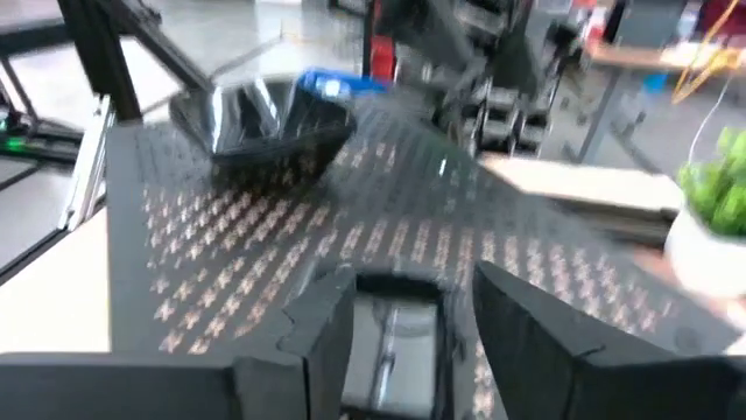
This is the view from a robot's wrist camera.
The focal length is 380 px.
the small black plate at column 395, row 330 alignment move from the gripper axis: 0.2 cm left, 4.1 cm down
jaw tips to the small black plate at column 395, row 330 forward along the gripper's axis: 2.7 cm
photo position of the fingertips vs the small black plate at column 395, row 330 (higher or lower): higher
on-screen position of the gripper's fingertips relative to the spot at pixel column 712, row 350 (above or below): above
